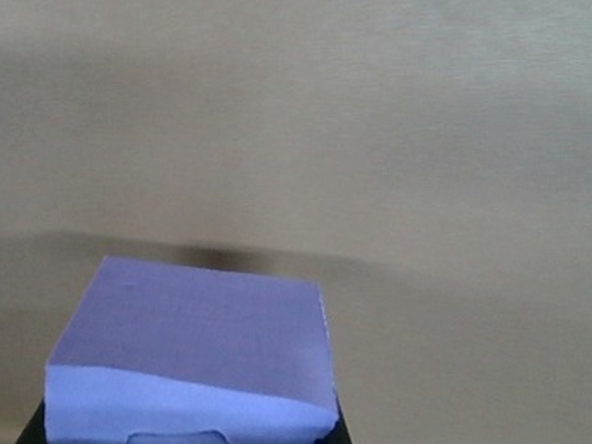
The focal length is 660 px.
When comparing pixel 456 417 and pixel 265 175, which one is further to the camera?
pixel 456 417

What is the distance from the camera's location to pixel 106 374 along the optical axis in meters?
0.123

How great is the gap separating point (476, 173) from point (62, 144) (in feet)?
0.447

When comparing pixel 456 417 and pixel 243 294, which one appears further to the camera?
pixel 456 417

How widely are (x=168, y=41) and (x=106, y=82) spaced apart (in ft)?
0.077

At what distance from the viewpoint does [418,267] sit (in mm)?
230

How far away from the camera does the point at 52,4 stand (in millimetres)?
196

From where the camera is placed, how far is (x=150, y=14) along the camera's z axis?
0.200m

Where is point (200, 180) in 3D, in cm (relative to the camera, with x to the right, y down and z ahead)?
(-3.2, -1.4, 21.5)

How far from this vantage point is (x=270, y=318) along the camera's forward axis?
0.159 meters

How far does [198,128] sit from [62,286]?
7.0 centimetres

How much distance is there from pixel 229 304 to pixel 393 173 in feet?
0.278

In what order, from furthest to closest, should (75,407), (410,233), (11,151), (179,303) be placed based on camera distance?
1. (410,233)
2. (11,151)
3. (179,303)
4. (75,407)

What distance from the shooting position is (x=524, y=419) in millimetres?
249

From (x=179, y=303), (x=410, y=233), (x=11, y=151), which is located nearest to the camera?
(x=179, y=303)

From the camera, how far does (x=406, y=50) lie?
212mm

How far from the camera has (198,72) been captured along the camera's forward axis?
206 millimetres

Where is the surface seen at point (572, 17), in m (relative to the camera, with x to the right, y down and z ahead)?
(0.087, -0.065, 0.214)

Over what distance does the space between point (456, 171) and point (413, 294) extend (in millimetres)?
44

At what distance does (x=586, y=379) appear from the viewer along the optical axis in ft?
0.811

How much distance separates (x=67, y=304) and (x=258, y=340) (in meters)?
0.098

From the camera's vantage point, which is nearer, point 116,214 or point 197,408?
point 197,408

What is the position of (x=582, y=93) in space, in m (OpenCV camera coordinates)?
(0.093, -0.042, 0.221)
